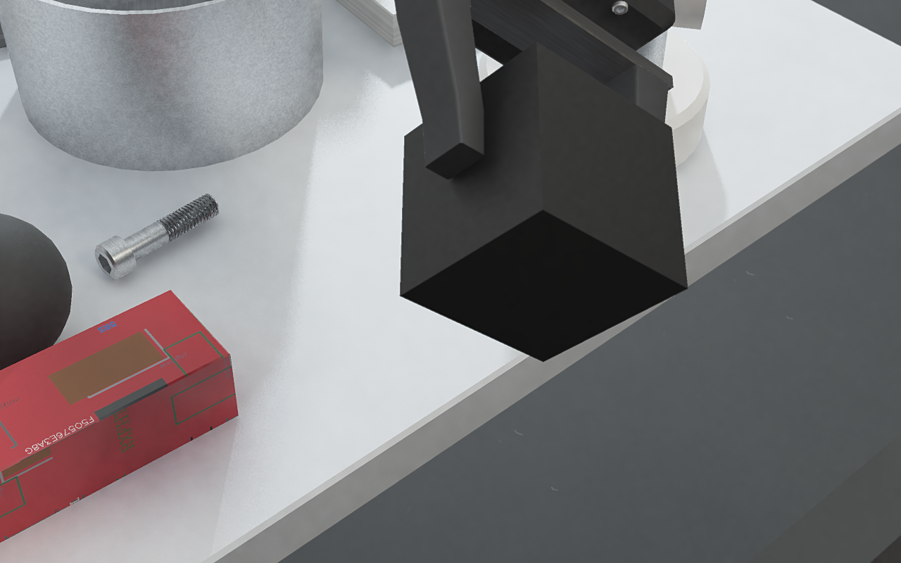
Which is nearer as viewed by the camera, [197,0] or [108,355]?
[108,355]

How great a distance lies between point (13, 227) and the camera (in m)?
0.59

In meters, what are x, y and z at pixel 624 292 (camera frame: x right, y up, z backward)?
(0.049, -0.003, -0.397)

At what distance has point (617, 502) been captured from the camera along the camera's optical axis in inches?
52.62

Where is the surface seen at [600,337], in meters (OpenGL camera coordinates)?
(0.071, -0.027, -0.671)

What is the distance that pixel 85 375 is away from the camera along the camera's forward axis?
56.4cm

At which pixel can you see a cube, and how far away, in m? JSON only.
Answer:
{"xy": [546, 212], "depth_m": 0.365}

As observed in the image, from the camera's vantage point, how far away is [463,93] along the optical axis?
0.40m

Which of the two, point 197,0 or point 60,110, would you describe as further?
point 197,0

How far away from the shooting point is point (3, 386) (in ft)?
1.84

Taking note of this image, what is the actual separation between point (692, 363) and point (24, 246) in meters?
0.99

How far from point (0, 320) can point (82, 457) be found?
2.72 inches

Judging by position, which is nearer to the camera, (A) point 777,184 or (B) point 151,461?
(B) point 151,461

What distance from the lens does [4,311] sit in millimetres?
574

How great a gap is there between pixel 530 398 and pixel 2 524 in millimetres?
921

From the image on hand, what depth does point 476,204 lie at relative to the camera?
38.7 centimetres

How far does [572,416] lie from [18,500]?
0.92m

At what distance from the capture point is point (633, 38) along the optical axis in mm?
463
